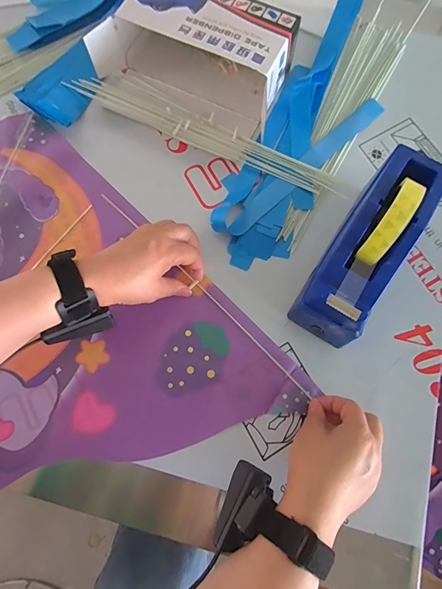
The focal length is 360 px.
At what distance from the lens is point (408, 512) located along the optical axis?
362 mm

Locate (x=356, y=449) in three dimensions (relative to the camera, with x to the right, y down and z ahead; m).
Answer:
(0.118, 0.134, 0.308)

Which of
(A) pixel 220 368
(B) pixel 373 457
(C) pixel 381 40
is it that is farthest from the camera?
(C) pixel 381 40

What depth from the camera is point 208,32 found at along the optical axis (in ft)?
1.408

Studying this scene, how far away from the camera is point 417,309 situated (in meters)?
0.422

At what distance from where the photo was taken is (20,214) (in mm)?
445

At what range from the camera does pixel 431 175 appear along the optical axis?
35.7 centimetres

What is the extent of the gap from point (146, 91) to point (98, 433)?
1.456 ft

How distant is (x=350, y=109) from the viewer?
49.1 cm

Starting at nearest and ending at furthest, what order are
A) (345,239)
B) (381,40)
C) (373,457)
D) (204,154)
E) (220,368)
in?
(373,457), (345,239), (220,368), (204,154), (381,40)

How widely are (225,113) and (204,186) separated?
0.113 m

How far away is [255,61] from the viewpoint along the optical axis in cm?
42.1

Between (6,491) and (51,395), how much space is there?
53.8cm

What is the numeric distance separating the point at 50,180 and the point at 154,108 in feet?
0.557

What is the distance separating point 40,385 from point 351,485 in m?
0.329

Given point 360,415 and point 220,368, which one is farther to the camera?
point 220,368

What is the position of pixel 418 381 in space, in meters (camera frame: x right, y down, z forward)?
(0.220, 0.097, 0.396)

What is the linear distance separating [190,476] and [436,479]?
0.537m

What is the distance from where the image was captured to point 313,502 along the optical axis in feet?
0.944

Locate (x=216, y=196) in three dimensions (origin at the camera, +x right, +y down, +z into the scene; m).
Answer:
(-0.005, -0.127, 0.458)

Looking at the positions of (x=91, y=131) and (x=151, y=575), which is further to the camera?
(x=91, y=131)

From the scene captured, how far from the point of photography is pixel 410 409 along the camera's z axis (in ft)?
1.273

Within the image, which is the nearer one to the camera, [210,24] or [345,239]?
[345,239]
